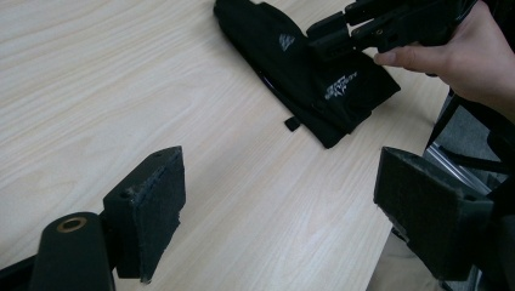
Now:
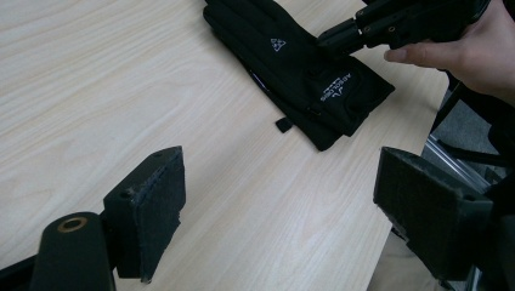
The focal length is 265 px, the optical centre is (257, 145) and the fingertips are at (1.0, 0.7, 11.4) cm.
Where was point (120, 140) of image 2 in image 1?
[137, 137]
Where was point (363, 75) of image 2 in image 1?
[370, 74]
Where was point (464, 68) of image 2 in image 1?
[451, 73]
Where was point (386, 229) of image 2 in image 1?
[387, 228]
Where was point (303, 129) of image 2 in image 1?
[310, 127]
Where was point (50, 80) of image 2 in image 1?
[72, 80]
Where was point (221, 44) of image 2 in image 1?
[232, 47]
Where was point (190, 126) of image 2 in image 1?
[201, 125]
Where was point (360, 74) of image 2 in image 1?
[366, 73]
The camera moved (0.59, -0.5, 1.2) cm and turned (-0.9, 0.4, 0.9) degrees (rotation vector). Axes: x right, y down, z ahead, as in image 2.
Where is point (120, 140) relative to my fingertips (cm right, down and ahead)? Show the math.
In image 1: (137, 137)
Lens distortion: small
Corrected for the turn = (137, 137) rotated by (0.9, -0.4, -0.9) degrees = (135, 135)
Disparity in x = 135 − 120 = 15 px
Pixels from centre = 135 − 257 = -122 px
Depth = (focal length × move right − pixels from centre × move ahead) ÷ disparity = (265 × 0.59 − (-122) × 1.2) ÷ 15 = (156.35 − (-146.4)) ÷ 15 = 302.75 ÷ 15 = 20.2 cm
Right of the camera = (x − centre x) × depth ÷ focal length = (120 − 257) × 20.2 ÷ 265 = -10.4 cm
Down from the camera = (y − centre y) × depth ÷ focal length = (140 − 145) × 20.2 ÷ 265 = -0.4 cm
From the fingertips = (right, down, depth) − fingertips = (-10.4, -0.4, 20.2) − (1.0, 0.7, 11.4) = (-11.4, -1.1, 8.8) cm
Between the fingers? no
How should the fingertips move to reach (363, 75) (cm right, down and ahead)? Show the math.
In image 1: (370, 74)
Lens distortion: small
Corrected for the turn = (370, 74) rotated by (0.9, -0.4, -0.9) degrees = (367, 68)
Disparity in y = 68 − 75 = -7 px, too small to triangulate
Estimated depth ≈ 30.6 cm
Right of the camera = (x − centre x) × depth ÷ focal length = (363 − 257) × 30.6 ÷ 265 = 12.2 cm
Down from the camera = (y − centre y) × depth ÷ focal length = (75 − 145) × 30.6 ÷ 265 = -8.1 cm
From the fingertips = (right, down, depth) − fingertips = (12.2, -8.1, 30.6) − (1.0, 0.7, 11.4) = (11.2, -8.8, 19.2) cm
Between the fingers? no
